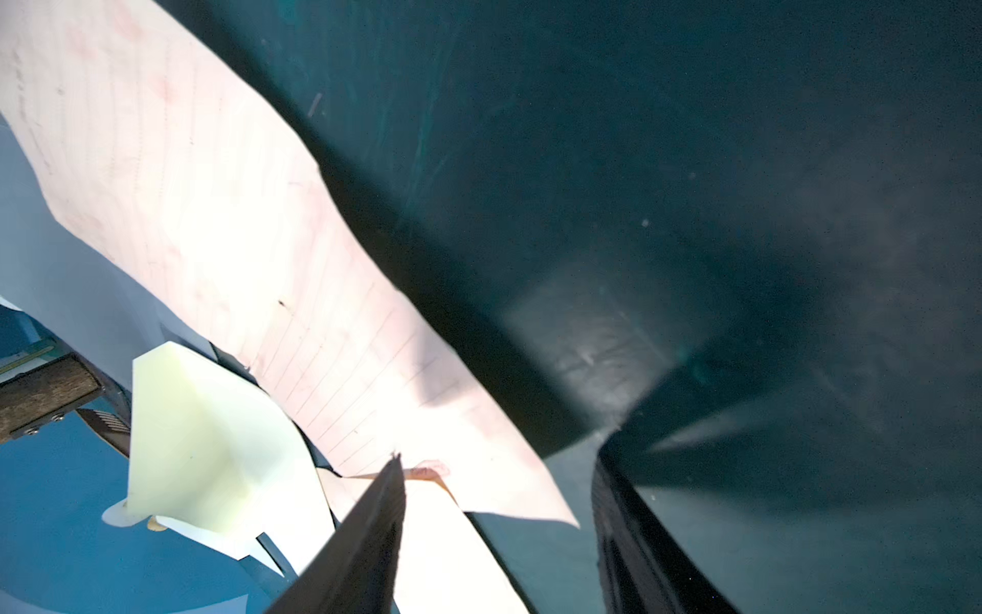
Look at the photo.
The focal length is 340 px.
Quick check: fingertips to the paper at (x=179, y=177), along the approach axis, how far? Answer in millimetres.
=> 57
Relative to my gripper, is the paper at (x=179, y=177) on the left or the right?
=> left
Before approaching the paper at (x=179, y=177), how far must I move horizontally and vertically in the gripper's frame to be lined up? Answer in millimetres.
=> 108 left, then 66 up
